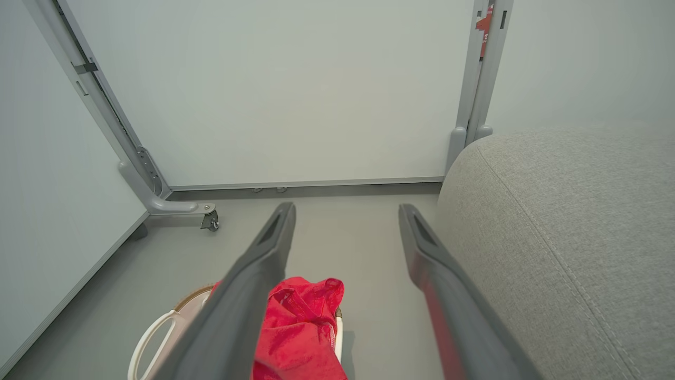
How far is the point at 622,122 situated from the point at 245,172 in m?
0.878

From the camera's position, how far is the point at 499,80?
621mm

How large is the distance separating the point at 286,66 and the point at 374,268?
550 mm

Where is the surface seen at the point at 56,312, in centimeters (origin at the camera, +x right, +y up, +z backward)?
(-61.8, -26.9, -53.3)

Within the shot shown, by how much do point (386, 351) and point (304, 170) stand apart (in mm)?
531

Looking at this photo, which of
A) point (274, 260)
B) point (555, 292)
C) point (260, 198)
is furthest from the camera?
point (260, 198)

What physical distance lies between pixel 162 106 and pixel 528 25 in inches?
37.40

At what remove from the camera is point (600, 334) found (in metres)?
0.189

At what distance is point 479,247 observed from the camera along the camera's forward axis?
33.7 cm

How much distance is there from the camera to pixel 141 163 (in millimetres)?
823

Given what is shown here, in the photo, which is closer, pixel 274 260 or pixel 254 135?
pixel 274 260

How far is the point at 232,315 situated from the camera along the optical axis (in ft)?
0.209

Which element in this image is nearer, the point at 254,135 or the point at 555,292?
the point at 555,292

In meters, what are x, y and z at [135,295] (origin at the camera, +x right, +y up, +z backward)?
(-0.520, -0.273, -0.649)

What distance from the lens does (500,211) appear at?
0.321m

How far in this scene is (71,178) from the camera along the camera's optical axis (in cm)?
57.6

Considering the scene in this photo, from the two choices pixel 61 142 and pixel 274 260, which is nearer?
pixel 274 260

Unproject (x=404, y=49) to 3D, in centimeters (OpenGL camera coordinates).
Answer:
(15.8, 32.9, -59.9)

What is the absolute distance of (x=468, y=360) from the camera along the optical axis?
55 millimetres

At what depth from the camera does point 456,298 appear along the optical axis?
6.7 centimetres

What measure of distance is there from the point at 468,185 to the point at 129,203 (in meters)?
0.867

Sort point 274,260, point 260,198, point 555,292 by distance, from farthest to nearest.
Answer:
point 260,198
point 555,292
point 274,260

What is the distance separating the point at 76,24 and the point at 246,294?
0.938 m
